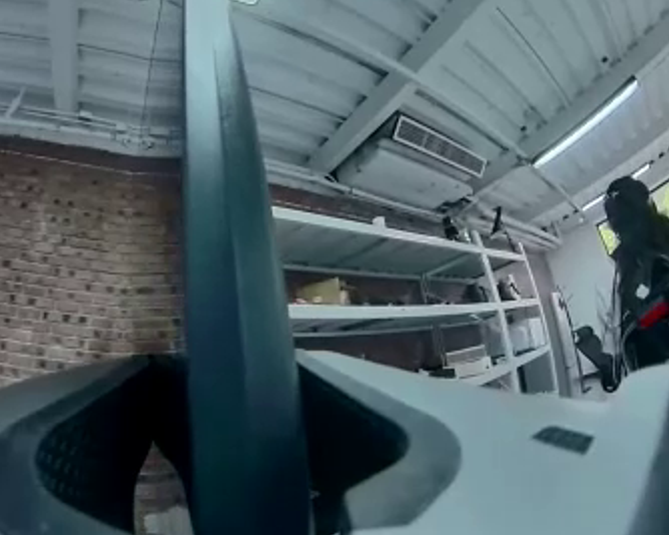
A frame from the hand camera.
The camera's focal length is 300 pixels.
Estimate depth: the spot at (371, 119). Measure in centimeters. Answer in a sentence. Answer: From where the picture was taken, the spot at (371, 119) is about 198.4 centimeters away.
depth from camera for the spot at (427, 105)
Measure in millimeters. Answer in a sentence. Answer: The spot at (427, 105) appears at a camera distance of 2231 millimeters.
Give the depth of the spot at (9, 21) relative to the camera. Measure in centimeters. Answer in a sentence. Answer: In this image, the depth of the spot at (9, 21) is roughly 60.6 centimeters.
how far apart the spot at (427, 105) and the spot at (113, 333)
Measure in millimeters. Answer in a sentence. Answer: In the real scene, the spot at (427, 105) and the spot at (113, 333) are separated by 2609 millimeters, point to point.
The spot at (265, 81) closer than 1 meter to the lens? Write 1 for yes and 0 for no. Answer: 0
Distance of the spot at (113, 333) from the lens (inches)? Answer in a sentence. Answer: The spot at (113, 333) appears at a camera distance of 47.1 inches.
